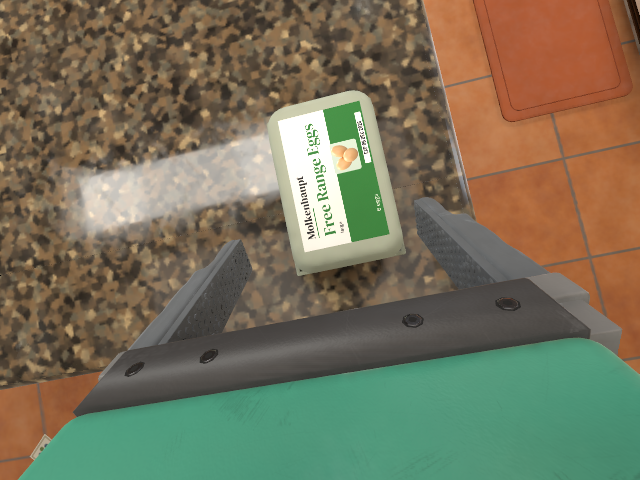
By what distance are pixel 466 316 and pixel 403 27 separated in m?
0.359

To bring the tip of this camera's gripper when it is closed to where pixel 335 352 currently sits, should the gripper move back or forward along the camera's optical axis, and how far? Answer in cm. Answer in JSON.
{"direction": "back", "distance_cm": 12.3}

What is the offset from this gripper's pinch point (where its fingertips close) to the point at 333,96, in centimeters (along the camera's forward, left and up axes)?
(6.2, -0.6, 12.2)

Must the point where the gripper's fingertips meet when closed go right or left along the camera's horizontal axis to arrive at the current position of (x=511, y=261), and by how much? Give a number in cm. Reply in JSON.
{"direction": "right", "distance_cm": 5.7}

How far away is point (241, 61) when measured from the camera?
0.330 m

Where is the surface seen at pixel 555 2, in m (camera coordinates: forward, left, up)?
(1.176, -0.961, 0.969)

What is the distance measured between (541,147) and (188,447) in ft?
4.917

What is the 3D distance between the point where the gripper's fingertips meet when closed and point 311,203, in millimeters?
66

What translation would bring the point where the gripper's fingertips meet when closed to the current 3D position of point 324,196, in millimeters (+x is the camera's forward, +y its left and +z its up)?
(57, 2, 35)

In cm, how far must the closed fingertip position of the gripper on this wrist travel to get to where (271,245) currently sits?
14.4

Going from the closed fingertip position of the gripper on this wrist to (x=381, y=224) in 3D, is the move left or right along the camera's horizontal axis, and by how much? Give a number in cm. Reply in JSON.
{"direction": "right", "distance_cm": 4.5}

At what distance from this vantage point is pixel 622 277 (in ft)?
3.654

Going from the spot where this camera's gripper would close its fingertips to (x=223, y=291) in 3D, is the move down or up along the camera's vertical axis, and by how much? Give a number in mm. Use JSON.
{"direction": "down", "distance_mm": 29}

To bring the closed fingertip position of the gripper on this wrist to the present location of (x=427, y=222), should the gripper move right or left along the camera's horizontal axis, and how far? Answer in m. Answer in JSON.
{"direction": "right", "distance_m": 0.051}

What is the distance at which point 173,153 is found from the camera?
332 mm

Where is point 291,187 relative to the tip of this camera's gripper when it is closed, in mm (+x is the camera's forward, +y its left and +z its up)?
(60, 30, 43)

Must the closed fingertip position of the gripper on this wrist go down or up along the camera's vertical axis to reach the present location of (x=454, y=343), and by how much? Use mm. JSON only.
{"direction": "down", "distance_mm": 23}

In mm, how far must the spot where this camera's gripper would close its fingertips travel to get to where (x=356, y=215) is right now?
62

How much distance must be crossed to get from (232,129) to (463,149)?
1.134m

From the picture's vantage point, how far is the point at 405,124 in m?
0.310
